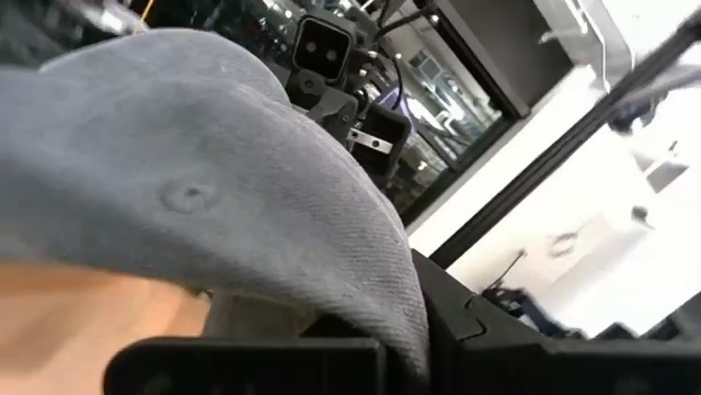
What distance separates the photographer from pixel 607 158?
3.047m

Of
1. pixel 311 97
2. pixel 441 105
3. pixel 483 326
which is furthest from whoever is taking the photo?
pixel 441 105

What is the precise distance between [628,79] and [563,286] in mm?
2930

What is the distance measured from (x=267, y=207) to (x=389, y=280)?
30 millimetres

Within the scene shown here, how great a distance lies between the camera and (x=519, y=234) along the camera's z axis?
3244 millimetres

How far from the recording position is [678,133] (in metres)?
2.902

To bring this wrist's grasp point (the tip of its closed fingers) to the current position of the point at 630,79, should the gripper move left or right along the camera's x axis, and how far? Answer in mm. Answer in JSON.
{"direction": "right", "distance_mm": 516}

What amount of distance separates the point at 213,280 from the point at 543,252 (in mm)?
3607

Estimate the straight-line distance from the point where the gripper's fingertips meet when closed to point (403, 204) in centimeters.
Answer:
366.9

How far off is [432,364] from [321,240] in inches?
1.26

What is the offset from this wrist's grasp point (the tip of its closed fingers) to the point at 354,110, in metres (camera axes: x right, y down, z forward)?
(-0.010, -0.094, 0.185)

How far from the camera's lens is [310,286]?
69 mm

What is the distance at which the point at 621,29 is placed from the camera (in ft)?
8.892

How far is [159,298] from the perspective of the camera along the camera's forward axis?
0.612 meters

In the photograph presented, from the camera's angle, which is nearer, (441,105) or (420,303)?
(420,303)

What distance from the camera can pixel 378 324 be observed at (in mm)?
62

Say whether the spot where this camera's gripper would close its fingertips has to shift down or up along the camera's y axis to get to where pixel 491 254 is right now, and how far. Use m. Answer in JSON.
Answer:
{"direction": "down", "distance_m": 0.473}

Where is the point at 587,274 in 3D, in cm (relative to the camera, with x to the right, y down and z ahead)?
(201.7, 63.5, 303.5)

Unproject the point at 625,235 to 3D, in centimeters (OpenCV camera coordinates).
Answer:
(231.4, 29.0, 298.8)

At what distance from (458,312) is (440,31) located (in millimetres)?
3653

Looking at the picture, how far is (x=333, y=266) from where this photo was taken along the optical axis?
2.86 inches

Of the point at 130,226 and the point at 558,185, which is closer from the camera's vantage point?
the point at 130,226

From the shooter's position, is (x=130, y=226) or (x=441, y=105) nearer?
(x=130, y=226)

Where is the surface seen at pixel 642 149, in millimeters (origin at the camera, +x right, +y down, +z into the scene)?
(2506, -446, 3049)

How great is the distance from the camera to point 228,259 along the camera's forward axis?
0.225 ft

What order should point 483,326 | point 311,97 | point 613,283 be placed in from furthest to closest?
point 613,283 > point 311,97 > point 483,326

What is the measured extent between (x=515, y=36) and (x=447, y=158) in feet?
4.103
